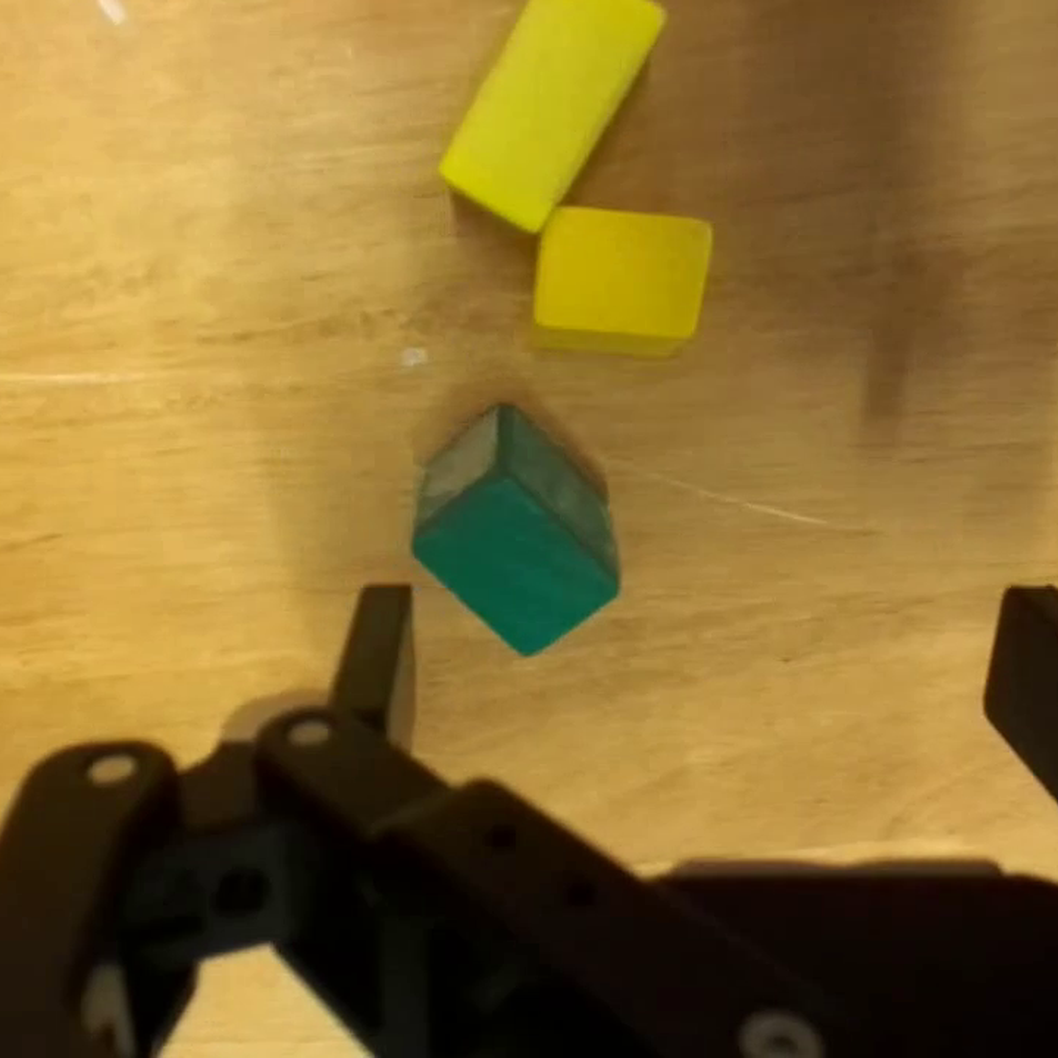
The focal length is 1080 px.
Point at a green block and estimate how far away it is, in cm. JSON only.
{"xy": [512, 531], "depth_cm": 18.7}
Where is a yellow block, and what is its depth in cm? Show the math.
Pixel: (578, 46)
Edge pixels: (496, 64), (604, 125)
Size in pixels = √((604 - 496)² + (125 - 64)²) = 124 px
Physical size ≈ 1.8 cm
Depth = focal length × physical size / size in pixels = 1080 × 1.8 / 124 = 15.7 cm
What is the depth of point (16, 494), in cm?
22.1
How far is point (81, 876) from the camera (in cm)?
9.1
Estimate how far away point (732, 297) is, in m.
0.201
